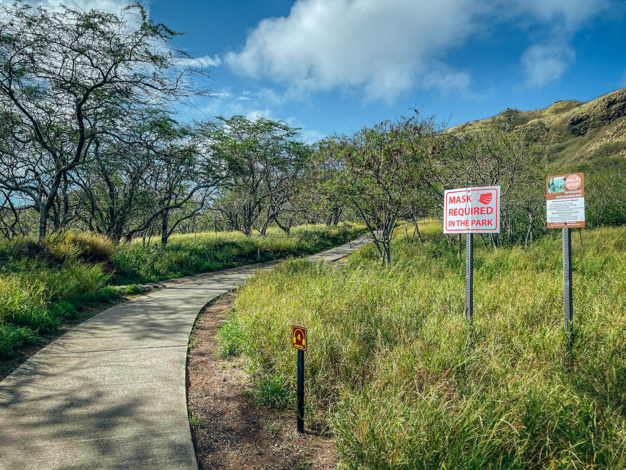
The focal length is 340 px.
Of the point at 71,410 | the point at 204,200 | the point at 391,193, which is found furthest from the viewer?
the point at 204,200

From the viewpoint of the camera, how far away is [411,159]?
964 centimetres

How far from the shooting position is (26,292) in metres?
5.68

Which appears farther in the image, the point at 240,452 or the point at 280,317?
the point at 280,317

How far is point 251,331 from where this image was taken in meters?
4.58

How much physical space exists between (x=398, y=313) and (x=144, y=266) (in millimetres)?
8718

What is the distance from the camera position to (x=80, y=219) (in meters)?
16.9

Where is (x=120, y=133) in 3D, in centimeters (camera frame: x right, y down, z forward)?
(-605, -317, 1075)

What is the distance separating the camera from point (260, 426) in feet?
10.2

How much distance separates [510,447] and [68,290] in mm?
7543

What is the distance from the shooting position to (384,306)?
5113mm

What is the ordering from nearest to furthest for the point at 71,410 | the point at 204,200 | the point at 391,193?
the point at 71,410, the point at 391,193, the point at 204,200

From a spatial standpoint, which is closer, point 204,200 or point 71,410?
point 71,410

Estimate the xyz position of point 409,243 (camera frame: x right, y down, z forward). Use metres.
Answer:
(4.15, 0.35, 14.73)

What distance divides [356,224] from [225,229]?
12.8 m

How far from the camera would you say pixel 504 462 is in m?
2.25

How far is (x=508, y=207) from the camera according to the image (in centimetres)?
1336

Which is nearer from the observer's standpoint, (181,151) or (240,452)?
(240,452)

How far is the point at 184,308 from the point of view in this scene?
278 inches

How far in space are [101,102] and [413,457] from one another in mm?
12301

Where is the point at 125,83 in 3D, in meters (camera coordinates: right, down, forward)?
(-5.53, -4.45, 10.11)

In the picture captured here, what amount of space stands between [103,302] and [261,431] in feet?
19.8

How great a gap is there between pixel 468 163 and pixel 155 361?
10.9 metres
